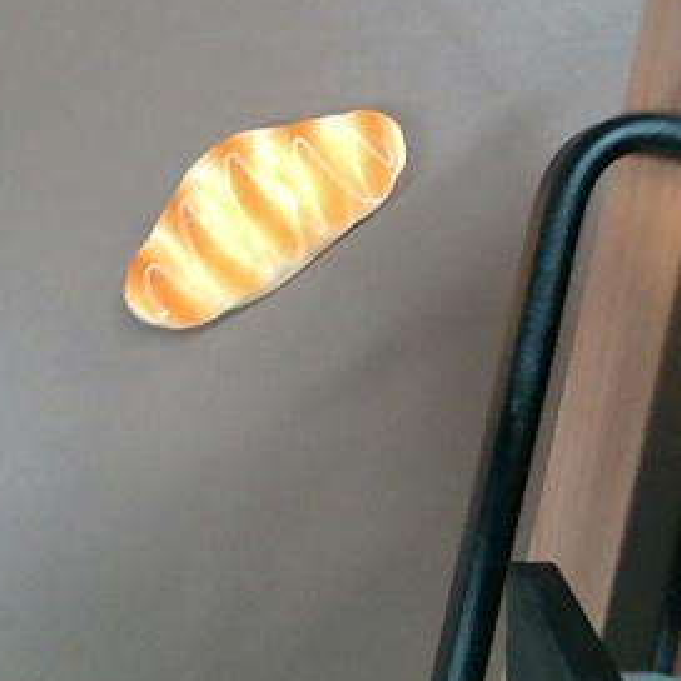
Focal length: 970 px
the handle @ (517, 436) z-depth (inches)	7.1
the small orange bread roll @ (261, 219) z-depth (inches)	15.1
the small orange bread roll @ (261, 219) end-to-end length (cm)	12.8
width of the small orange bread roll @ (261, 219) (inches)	2.4
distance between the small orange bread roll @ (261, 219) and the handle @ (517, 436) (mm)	215
